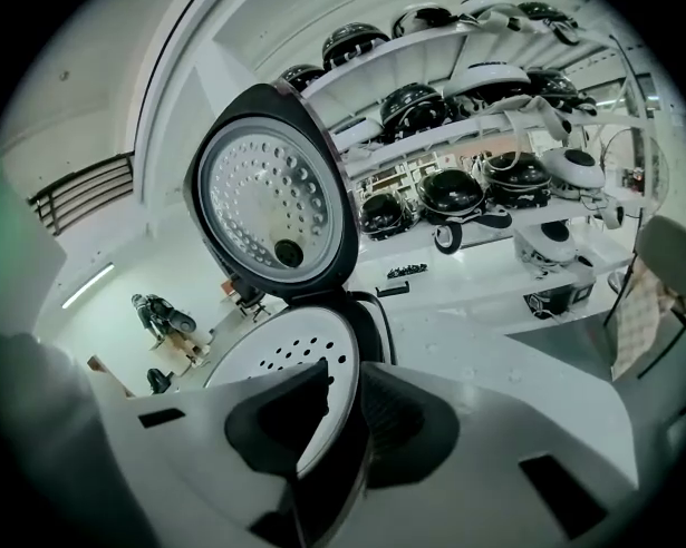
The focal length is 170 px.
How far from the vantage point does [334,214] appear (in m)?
0.185

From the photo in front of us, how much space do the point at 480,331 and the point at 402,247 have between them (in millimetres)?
618

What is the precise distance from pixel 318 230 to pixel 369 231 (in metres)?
0.811

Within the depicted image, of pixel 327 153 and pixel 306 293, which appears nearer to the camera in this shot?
pixel 327 153

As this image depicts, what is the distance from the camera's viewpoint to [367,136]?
62.2 centimetres

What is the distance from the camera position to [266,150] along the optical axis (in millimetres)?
157

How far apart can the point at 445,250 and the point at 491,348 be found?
495 mm

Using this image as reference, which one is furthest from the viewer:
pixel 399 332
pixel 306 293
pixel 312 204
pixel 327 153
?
pixel 399 332

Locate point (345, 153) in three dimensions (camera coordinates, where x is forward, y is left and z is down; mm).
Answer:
(668, -9, -541)

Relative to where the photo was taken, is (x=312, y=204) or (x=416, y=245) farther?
(x=416, y=245)

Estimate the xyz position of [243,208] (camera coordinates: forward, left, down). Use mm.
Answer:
(218, 144, -96)

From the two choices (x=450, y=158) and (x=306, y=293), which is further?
(x=450, y=158)

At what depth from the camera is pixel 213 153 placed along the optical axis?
16.4 centimetres

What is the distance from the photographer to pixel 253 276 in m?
0.286

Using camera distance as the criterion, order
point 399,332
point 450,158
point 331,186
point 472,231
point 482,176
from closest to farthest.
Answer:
point 331,186, point 399,332, point 472,231, point 482,176, point 450,158

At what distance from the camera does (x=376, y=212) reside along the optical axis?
0.931 metres

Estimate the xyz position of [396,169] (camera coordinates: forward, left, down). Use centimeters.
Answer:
(481.7, -169.5, -334.6)

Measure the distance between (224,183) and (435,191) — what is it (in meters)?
0.874

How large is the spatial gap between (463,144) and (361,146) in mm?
812

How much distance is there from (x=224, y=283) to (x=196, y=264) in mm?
789

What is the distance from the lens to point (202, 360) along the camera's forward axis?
105.51 inches

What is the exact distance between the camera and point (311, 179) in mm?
169

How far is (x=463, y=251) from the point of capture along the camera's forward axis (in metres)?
1.207
